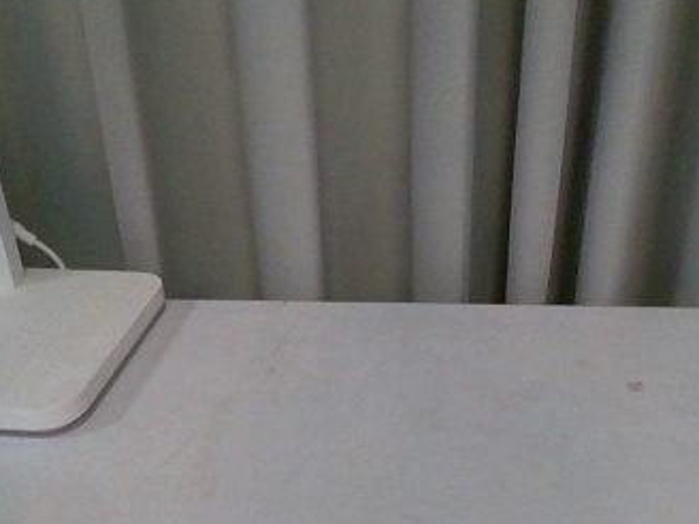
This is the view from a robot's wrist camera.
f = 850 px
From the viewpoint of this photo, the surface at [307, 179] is 55.1 cm away.
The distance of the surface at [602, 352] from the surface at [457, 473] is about 14.7 cm.
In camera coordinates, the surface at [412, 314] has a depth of 54.0 cm.
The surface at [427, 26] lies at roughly 50.8 cm from the camera.
